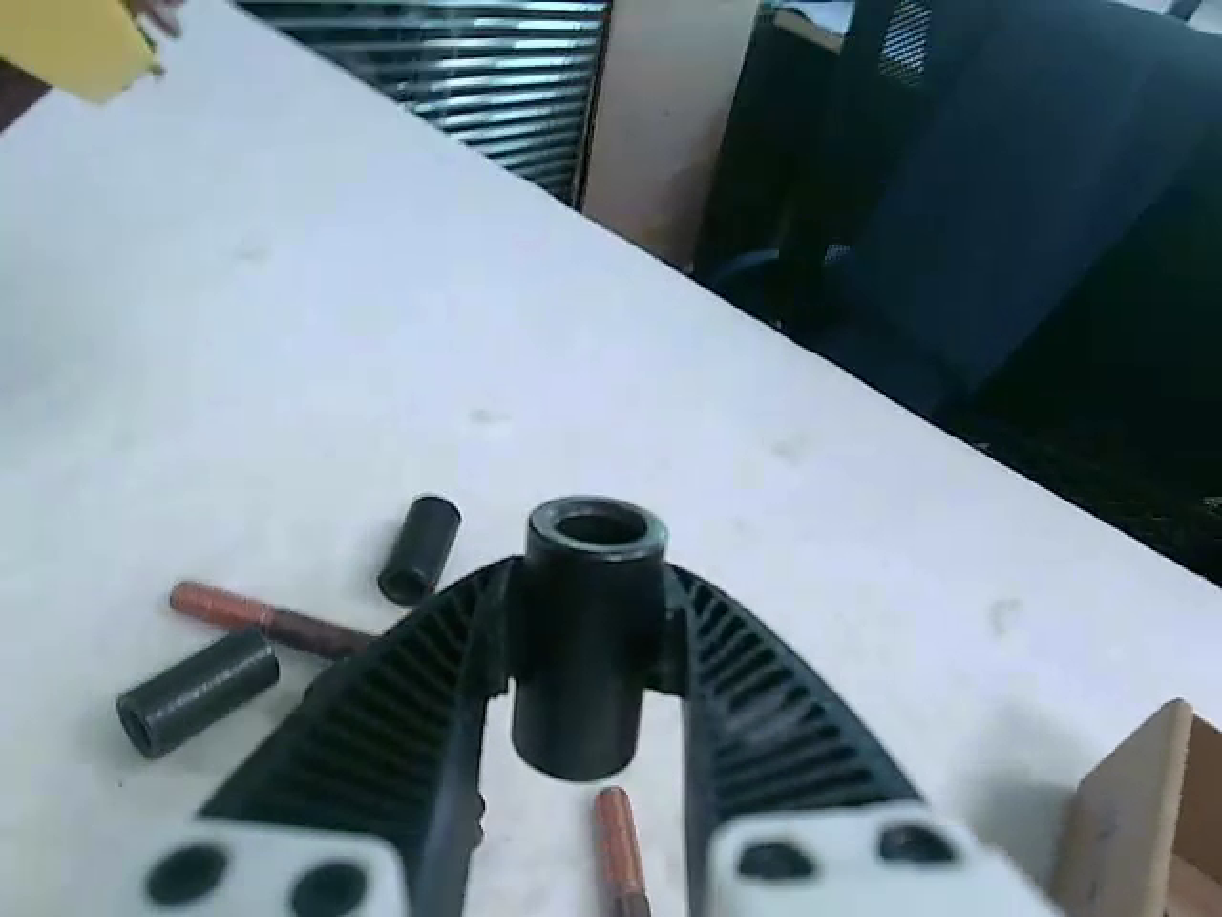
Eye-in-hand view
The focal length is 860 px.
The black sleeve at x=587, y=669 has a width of 0.022 m.
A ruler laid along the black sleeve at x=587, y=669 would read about 0.042 m.
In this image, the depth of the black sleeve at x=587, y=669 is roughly 0.120 m.
